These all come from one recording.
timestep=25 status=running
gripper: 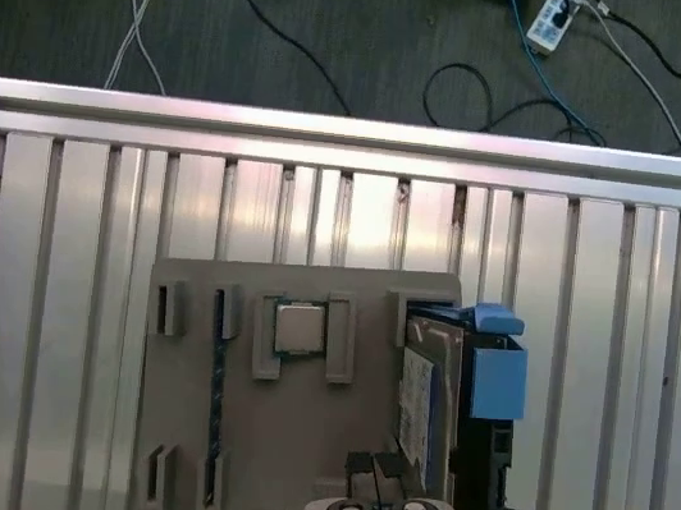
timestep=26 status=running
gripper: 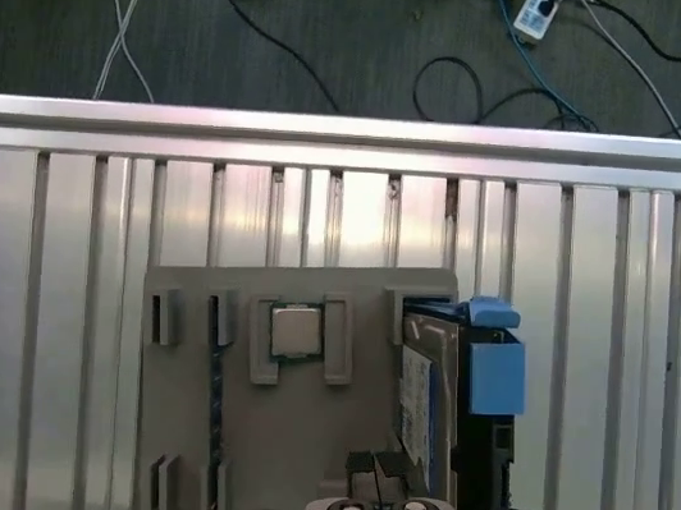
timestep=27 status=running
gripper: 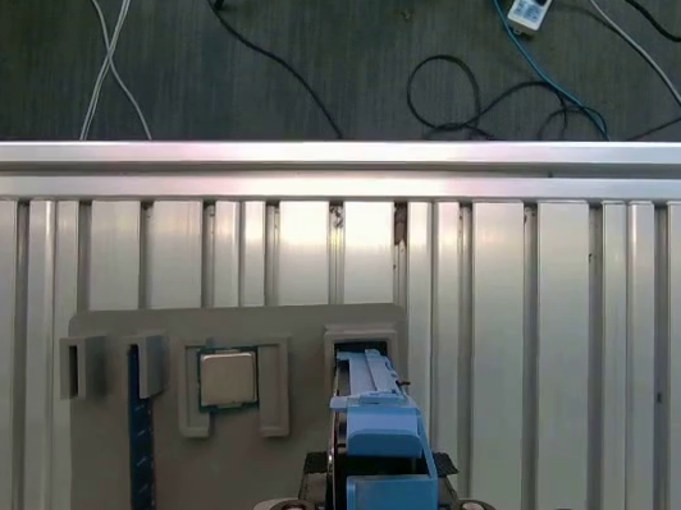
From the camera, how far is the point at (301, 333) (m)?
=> 0.30 m
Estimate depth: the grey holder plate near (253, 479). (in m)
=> 0.30 m
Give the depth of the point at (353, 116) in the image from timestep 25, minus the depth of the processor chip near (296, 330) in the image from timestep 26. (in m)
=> 0.89 m
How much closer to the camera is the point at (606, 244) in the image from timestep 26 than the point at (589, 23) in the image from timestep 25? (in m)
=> 0.89 m
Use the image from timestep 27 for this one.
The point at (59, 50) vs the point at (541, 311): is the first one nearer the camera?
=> No
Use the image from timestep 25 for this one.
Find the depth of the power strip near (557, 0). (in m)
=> 1.21 m
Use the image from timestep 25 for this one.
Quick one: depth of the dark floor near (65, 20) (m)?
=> 1.23 m
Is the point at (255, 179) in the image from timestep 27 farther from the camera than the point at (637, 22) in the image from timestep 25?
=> No
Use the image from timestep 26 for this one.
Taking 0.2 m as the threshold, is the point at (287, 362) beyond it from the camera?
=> Yes
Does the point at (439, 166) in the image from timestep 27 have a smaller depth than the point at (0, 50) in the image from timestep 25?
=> Yes
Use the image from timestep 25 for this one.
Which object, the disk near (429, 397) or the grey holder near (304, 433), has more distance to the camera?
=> The grey holder
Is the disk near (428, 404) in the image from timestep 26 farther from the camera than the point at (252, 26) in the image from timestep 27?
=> No
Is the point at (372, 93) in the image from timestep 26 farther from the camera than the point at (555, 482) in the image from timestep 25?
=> Yes
